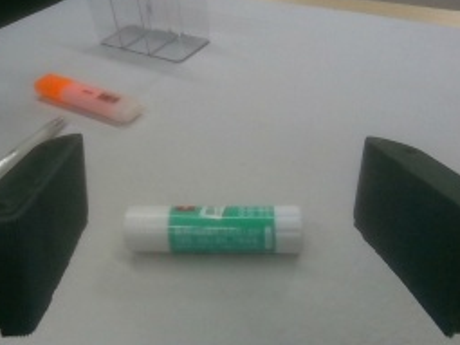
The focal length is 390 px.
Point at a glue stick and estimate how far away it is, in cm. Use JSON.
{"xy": [184, 228], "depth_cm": 21.0}
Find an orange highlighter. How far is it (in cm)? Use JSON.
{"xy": [114, 107], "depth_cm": 33.3}
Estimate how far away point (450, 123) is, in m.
0.28
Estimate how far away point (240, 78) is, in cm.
36.8
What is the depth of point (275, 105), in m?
0.33
